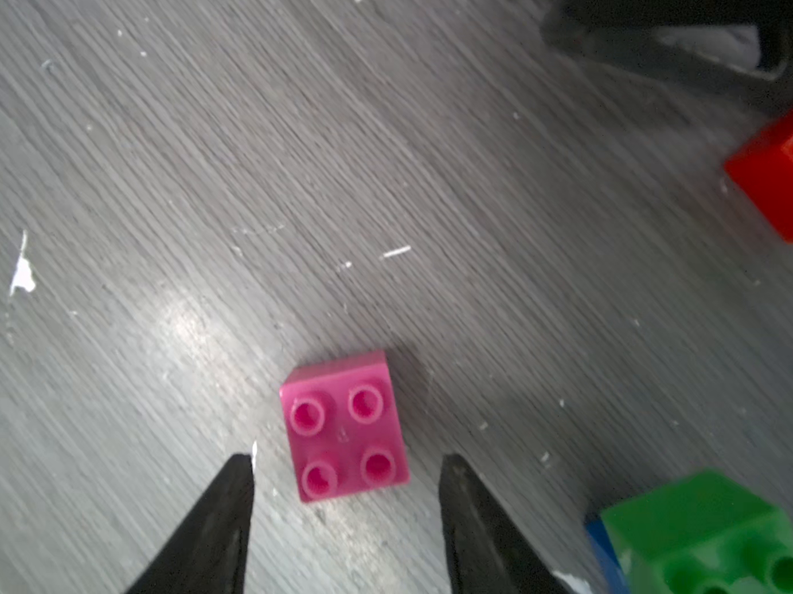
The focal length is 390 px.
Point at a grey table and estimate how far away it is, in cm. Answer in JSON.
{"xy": [63, 145], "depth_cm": 12.8}
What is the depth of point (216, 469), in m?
0.124
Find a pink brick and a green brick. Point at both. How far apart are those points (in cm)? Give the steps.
Pink brick: pixel (343, 424), depth ≈ 10.4 cm
Green brick: pixel (701, 531), depth ≈ 8.6 cm
Difference in the image plane ≈ 8.2 cm
Depth difference = 10.4 − 8.6 = 1.8 cm
Total distance = √(difference in the image plane² + depth difference²) = √(8.2² + 1.8²) = 8.4 cm
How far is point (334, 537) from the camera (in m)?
0.122
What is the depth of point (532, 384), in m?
0.120
